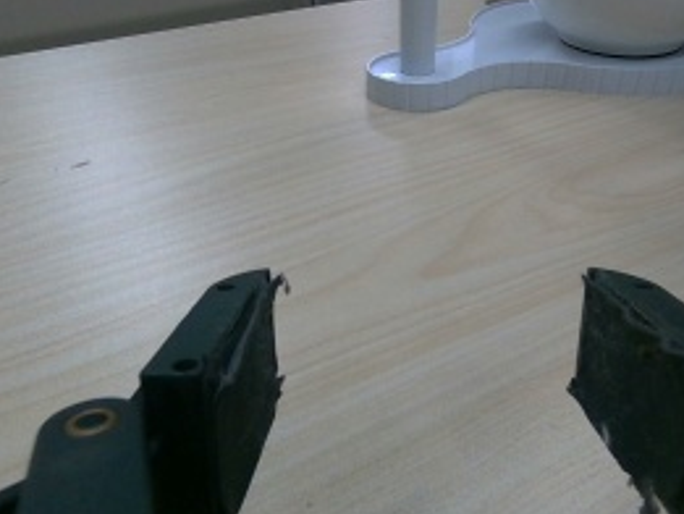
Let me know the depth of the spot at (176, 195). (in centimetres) approximately 24.8 cm
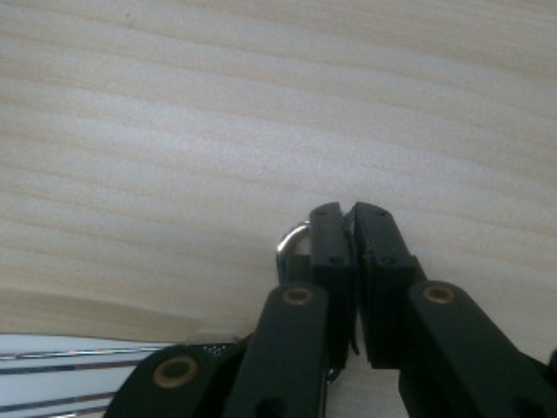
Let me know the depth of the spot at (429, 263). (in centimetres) approximately 10.6 cm
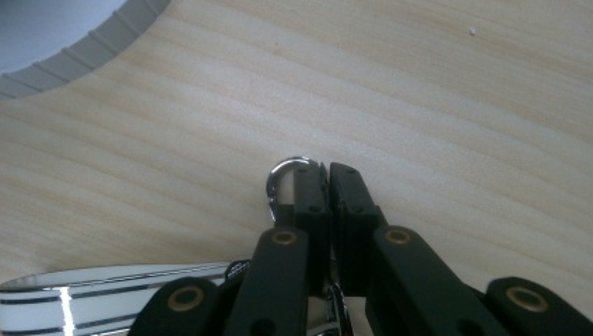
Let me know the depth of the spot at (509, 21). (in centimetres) approximately 11.2 cm
